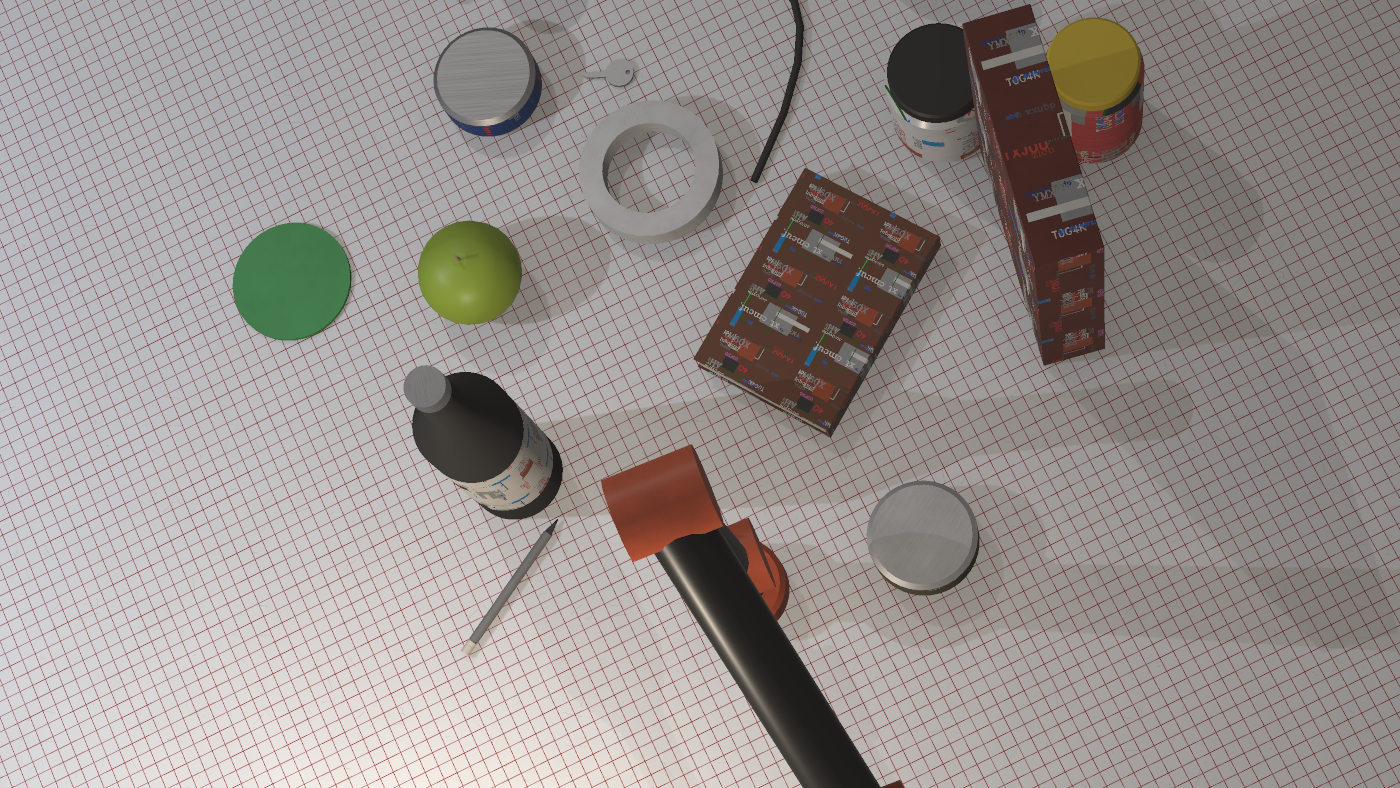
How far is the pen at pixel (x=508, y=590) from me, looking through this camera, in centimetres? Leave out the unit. 213
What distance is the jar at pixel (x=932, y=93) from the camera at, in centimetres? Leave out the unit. 207
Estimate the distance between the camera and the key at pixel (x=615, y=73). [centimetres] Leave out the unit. 222
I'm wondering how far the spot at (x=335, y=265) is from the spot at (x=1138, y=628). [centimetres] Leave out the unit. 71
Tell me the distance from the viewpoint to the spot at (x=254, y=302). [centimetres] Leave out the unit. 222
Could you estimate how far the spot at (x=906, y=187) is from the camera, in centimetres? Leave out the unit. 217
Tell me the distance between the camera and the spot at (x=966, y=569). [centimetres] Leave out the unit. 207
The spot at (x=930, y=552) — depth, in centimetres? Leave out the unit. 206
